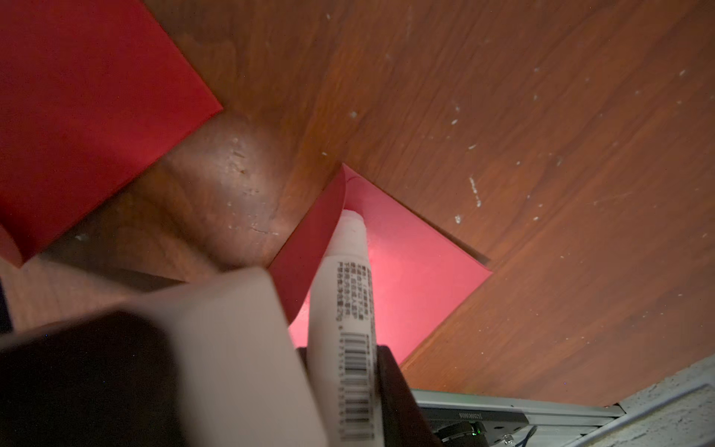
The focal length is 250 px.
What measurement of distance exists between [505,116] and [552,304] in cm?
15.9

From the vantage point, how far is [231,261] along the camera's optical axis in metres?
0.123

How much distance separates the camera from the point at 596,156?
0.405 ft

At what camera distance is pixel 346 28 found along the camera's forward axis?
0.265ft

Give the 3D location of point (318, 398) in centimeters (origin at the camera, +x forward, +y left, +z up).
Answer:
(7.1, 0.8, -4.7)

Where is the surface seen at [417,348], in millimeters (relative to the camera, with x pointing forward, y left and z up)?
(195, -56, -94)

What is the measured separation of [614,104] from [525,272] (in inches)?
3.78

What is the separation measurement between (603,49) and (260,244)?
0.524 ft

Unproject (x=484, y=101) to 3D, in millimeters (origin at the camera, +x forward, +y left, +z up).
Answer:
(100, -56, 44)

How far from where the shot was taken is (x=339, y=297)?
0.283 feet

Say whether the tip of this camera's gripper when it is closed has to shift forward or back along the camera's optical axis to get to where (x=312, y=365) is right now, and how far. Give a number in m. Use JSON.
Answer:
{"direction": "back", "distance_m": 0.018}

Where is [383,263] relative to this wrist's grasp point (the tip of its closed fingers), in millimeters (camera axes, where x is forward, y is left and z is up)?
(45, -21, 28)

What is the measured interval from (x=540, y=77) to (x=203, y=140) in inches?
5.18

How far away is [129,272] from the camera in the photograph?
116 mm

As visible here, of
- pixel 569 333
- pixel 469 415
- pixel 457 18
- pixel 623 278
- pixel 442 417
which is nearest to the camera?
pixel 442 417

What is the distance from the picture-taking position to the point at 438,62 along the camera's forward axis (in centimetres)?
9.0

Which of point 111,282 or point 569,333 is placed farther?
point 569,333

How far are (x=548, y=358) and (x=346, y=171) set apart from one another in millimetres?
277

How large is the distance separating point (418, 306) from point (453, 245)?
0.049 meters

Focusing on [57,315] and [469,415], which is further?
[469,415]

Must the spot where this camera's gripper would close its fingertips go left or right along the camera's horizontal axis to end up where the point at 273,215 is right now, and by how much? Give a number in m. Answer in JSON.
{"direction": "left", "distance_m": 0.033}

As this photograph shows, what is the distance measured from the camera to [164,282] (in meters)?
0.123

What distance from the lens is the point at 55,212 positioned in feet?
0.314

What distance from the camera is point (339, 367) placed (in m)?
0.074

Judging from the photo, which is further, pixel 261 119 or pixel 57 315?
pixel 57 315

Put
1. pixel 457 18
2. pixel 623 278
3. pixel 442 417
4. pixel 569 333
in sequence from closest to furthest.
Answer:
pixel 442 417, pixel 457 18, pixel 623 278, pixel 569 333

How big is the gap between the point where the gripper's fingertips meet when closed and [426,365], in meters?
0.152
